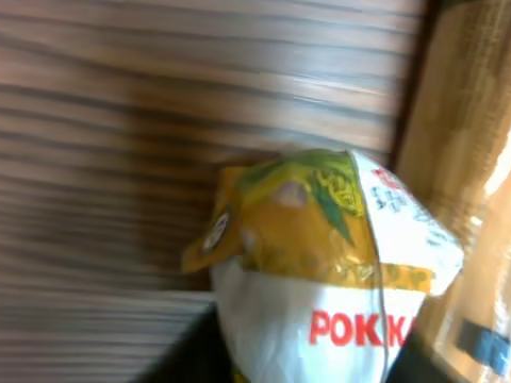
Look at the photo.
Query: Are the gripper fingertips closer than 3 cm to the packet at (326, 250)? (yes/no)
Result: no
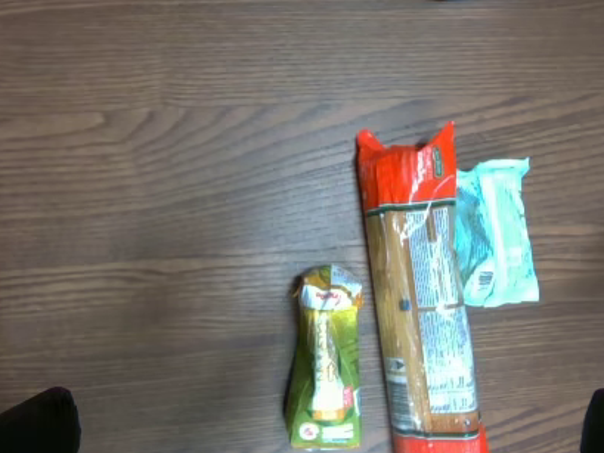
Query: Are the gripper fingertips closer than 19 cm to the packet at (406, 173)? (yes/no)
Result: no
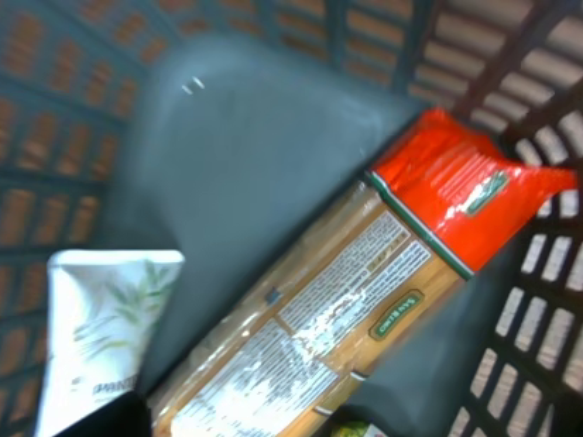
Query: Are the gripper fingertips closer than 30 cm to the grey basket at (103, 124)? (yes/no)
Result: yes
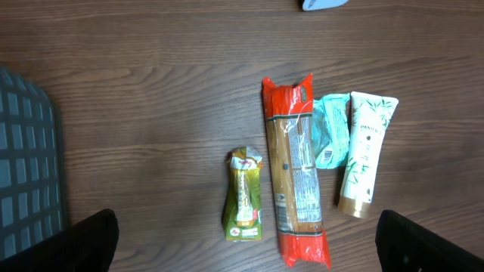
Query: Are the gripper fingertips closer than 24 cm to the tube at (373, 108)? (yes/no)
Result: no
